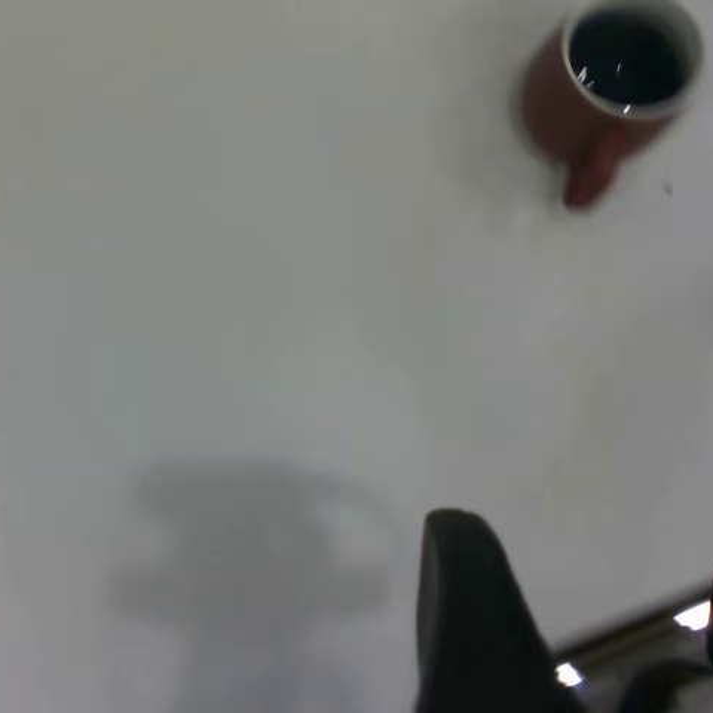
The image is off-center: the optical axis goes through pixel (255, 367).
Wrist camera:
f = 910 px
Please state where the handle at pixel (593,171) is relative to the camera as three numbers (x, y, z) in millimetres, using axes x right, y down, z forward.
[198, -115, 537]
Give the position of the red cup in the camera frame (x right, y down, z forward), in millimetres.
[185, -138, 524]
